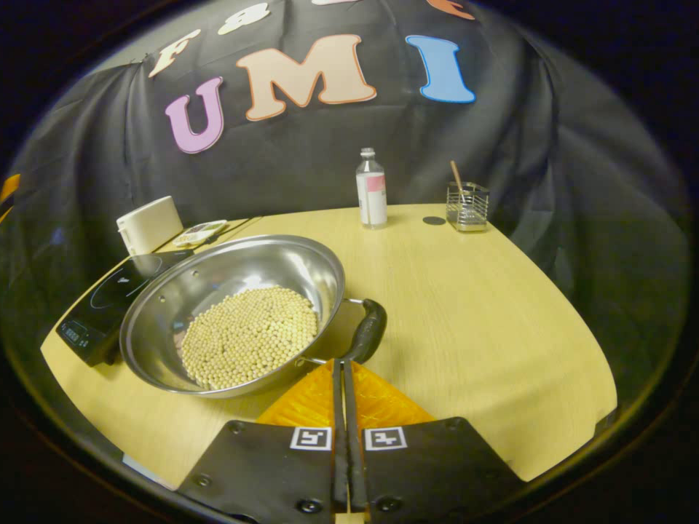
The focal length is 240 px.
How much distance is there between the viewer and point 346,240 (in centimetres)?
46.3

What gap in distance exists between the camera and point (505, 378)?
157mm

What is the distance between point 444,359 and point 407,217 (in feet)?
1.384

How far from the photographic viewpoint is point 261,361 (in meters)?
0.199

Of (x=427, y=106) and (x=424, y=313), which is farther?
(x=427, y=106)

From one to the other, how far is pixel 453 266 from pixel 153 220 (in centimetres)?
84.2

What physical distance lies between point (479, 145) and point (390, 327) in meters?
0.622

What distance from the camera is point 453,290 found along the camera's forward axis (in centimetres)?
28.6

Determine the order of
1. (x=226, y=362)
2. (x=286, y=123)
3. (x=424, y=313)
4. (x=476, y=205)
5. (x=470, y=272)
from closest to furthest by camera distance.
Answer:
(x=226, y=362)
(x=424, y=313)
(x=470, y=272)
(x=476, y=205)
(x=286, y=123)

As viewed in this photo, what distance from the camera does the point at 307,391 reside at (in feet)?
0.316

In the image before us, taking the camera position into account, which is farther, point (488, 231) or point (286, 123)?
point (286, 123)

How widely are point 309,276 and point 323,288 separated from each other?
3.6 centimetres

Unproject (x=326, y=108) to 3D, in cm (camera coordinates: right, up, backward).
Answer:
(-5.7, 46.8, -49.7)

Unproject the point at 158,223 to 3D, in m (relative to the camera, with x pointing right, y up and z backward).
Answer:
(-0.633, 0.151, -0.573)

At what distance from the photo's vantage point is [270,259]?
1.030 feet

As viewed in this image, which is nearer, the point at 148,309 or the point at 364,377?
the point at 364,377

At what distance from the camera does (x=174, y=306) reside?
251 mm

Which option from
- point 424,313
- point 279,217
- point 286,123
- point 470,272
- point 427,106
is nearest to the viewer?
point 424,313

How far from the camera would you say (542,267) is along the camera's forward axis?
0.690 m

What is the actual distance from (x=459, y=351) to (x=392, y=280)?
152mm

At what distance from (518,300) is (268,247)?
353 millimetres

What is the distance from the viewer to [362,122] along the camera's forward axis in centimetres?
51.7

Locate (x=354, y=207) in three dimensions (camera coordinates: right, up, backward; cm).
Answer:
(1.7, 18.0, -66.4)
